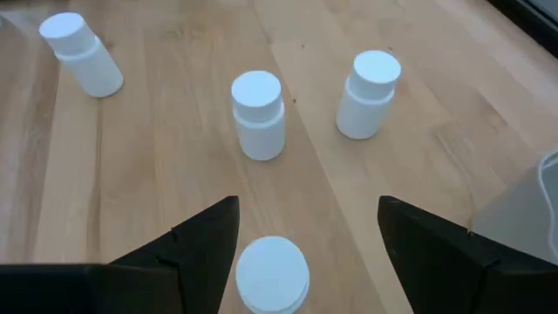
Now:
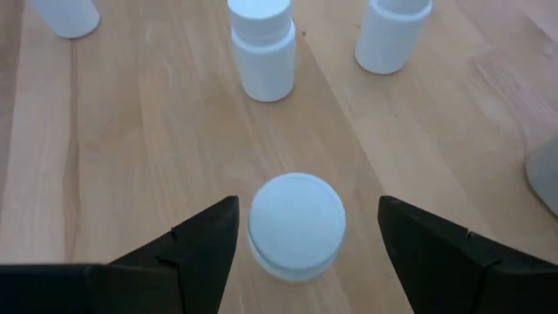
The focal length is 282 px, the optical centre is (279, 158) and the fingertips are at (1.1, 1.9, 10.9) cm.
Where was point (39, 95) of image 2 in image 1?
[69, 147]
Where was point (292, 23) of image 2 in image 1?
[282, 104]
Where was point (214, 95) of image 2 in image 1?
[217, 150]
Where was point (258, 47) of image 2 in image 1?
[254, 123]
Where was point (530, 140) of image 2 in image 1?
[476, 201]
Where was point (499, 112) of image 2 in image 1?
[452, 173]
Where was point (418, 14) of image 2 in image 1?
[383, 99]
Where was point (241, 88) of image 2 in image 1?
[239, 147]
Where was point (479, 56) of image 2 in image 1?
[439, 125]
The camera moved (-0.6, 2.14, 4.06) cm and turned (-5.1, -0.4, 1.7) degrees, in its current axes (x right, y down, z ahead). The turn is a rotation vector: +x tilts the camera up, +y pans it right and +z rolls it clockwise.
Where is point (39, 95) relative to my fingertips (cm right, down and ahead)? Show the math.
In image 1: (69, 147)
Lens distortion: small
With the camera's turn undone = (69, 147) rotated by (5.1, 0.4, -1.7) degrees = (70, 128)
Parallax in y = 128 - 95 = 33 px
Pixels from centre = 128 - 158 = -30 px
Depth = (focal length × move down - pixels from centre × move ahead) / parallax = (282 × 2.14 - (-30) × 4.06) / 33 = (603.48 - (-121.8)) / 33 = 725.28 / 33 = 22.0 cm
Right of the camera ≈ -19.0 cm
Down from the camera ≈ -5.0 cm
From the fingertips = (right, down, depth) - fingertips = (-19.0, -5.0, 22.0) - (1.1, 1.9, 10.9) = (-20.1, -6.9, 11.1) cm
Between the fingers? no
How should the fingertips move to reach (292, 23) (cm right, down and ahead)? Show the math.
In image 1: (282, 104)
Lens distortion: small
With the camera's turn undone = (282, 104) rotated by (5.1, 0.4, -1.7) degrees = (282, 77)
Parallax in y = 77 - 23 = 54 px
Pixels from centre = 77 - 158 = -81 px
Depth = (focal length × move down - pixels from centre × move ahead) / parallax = (282 × 2.14 - (-81) × 4.06) / 54 = (603.48 - (-328.86)) / 54 = 932.34 / 54 = 17.3 cm
Right of the camera = (x - centre x) × depth / focal length = (292 - 279) × 17.3 / 282 = 0.8 cm
Down from the camera = (y - centre y) × depth / focal length = (23 - 158) × 17.3 / 282 = -8.3 cm
From the fingertips = (right, down, depth) - fingertips = (0.8, -8.3, 17.3) - (1.1, 1.9, 10.9) = (-0.3, -10.2, 6.4) cm
Between the fingers? no
